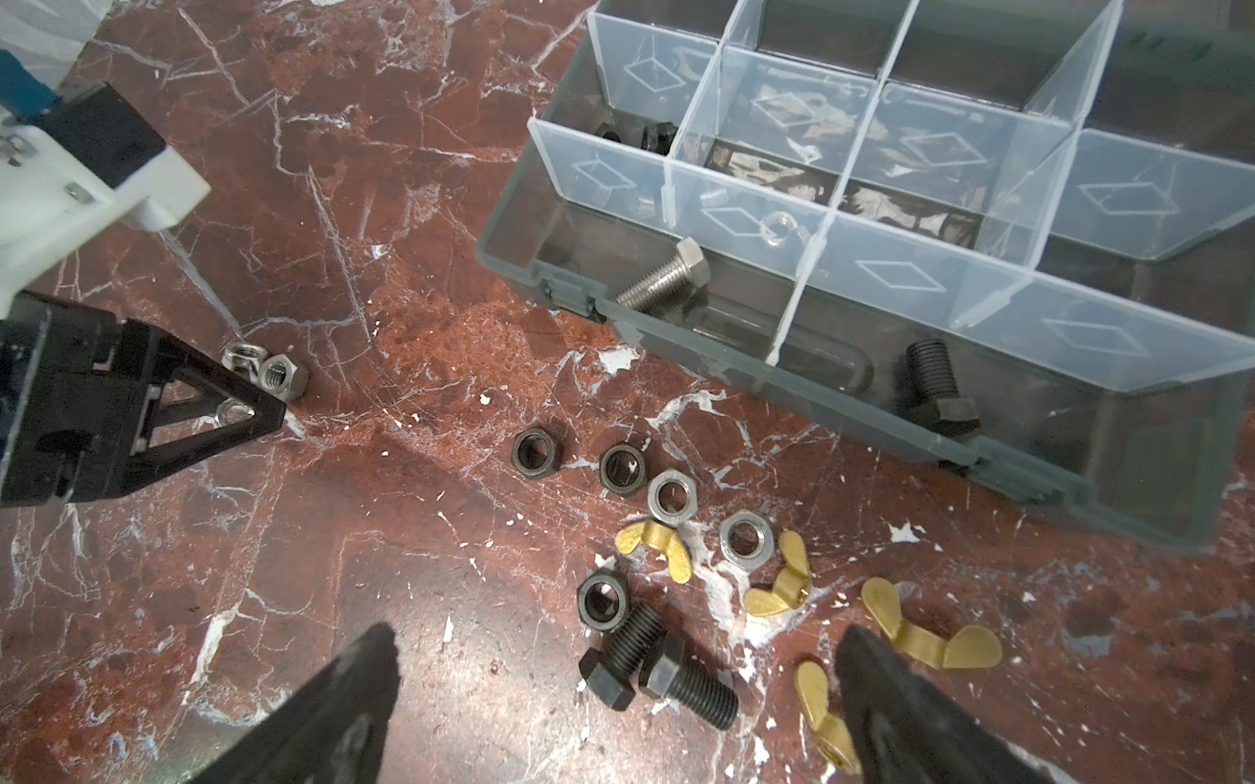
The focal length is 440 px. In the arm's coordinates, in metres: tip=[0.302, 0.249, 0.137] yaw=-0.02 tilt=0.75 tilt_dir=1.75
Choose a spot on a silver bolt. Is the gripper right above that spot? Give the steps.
Silver bolt: at (662, 278)
Where the gripper would land: (653, 578)
Gap right in the picture ≈ 0.010 m
Gap up in the picture ≈ 0.138 m
Picture right, in the arm's axes = (cos(yaw), sin(yaw)) = (cos(-0.02), sin(-0.02)) = (1.000, -0.020)
Picture up, in the arm's axes = (-sin(yaw), cos(yaw)) = (0.020, 1.000)
Move = gap right × picture right + gap up × picture up = 0.010 × (1.000, -0.020) + 0.138 × (0.020, 1.000) = (0.013, 0.138) m
New position = tip + move = (0.302, 0.249) + (0.013, 0.138) = (0.315, 0.387) m
Length of the move = √(0.013² + 0.138²) = 0.139 m
Lined up (within 0.02 m)? 0.139 ≥ 0.02, so no
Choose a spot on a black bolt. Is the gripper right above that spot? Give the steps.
Black bolt: at (940, 384)
Where the gripper would land: (653, 578)
Gap right in the picture ≈ 0.130 m
Gap up in the picture ≈ 0.079 m
Picture right, in the arm's axes = (cos(yaw), sin(yaw)) = (cos(-0.02), sin(-0.02)) = (1.000, -0.020)
Picture up, in the arm's axes = (-sin(yaw), cos(yaw)) = (0.020, 1.000)
Move = gap right × picture right + gap up × picture up = 0.130 × (1.000, -0.020) + 0.079 × (0.020, 1.000) = (0.132, 0.076) m
New position = tip + move = (0.302, 0.249) + (0.132, 0.076) = (0.434, 0.325) m
Length of the move = √(0.132² + 0.076²) = 0.152 m
Lined up (within 0.02 m)? 0.152 ≥ 0.02, so no
